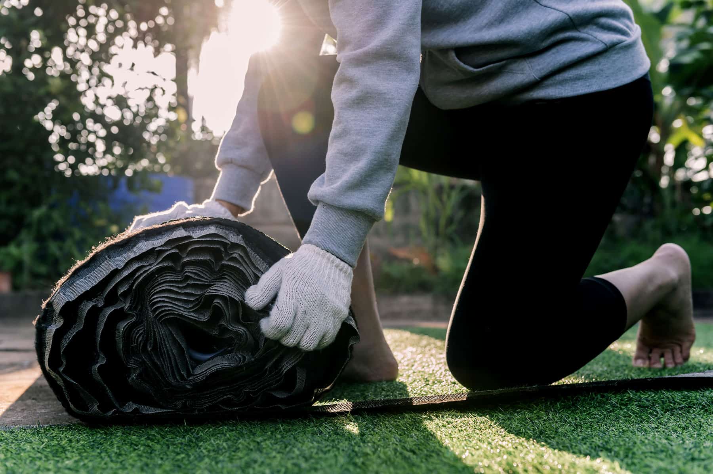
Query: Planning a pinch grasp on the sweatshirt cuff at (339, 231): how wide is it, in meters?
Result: 0.085 meters
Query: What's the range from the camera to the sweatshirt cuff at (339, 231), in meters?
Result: 1.195 meters
